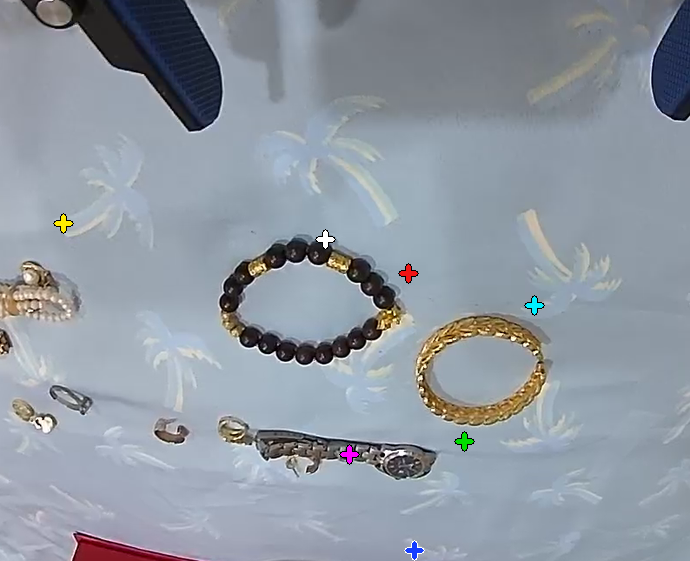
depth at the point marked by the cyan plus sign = 20.3 cm.
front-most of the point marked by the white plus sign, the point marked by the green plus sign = The point marked by the white plus sign.
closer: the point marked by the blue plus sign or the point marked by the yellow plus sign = The point marked by the yellow plus sign.
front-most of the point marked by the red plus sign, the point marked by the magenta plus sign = The point marked by the red plus sign.
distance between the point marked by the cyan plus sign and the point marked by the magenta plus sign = 12.3 cm.
